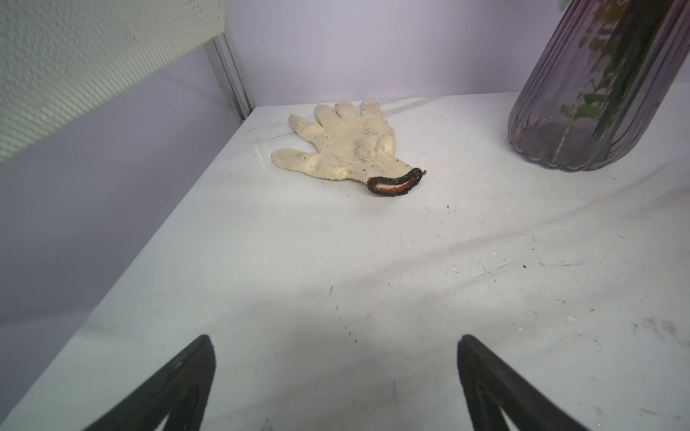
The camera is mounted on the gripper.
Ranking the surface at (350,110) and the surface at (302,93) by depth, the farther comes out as the surface at (302,93).
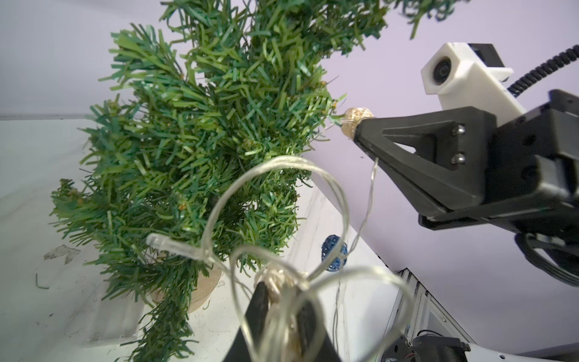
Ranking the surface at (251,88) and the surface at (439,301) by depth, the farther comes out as the surface at (439,301).
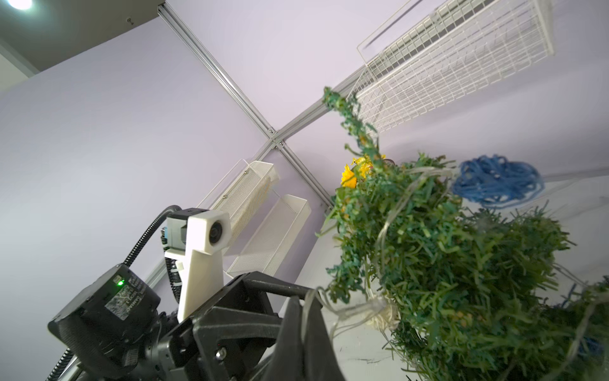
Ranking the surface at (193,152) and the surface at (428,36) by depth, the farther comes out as the surface at (193,152).
